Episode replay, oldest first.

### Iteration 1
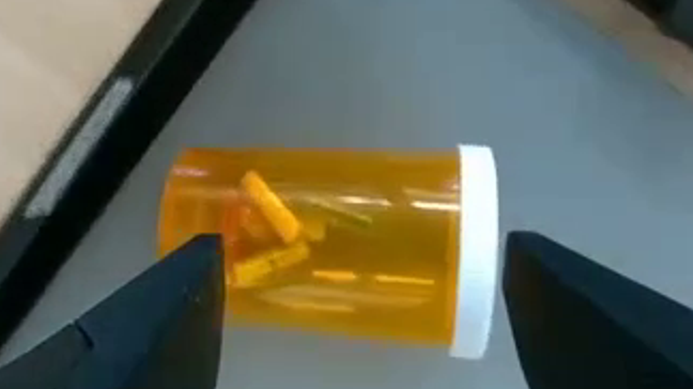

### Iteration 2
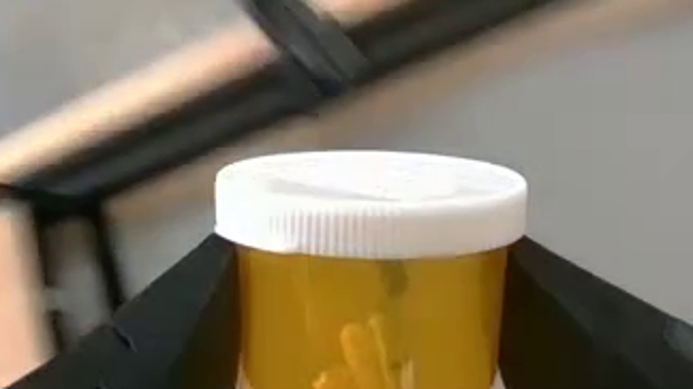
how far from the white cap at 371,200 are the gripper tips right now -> The white cap at 371,200 is 2.4 centimeters away.
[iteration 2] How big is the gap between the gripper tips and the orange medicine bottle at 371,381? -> Around 2.3 centimeters to the orange medicine bottle at 371,381.
